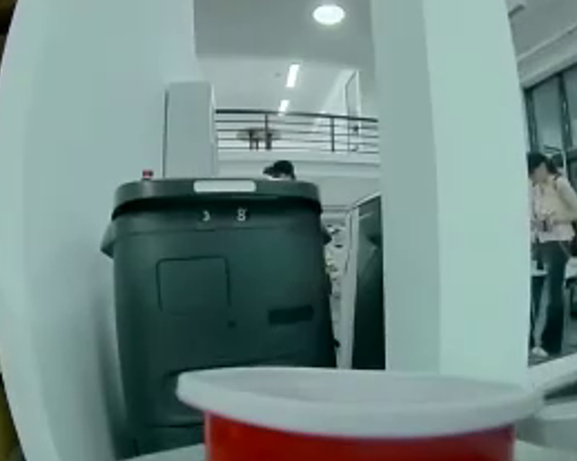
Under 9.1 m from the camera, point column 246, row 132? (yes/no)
Yes.

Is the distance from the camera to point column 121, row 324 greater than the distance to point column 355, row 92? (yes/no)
No.

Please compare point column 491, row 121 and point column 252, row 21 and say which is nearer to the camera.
Point column 491, row 121.

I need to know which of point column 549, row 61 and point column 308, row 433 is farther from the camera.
Point column 549, row 61.

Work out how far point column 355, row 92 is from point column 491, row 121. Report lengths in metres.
4.56 m.

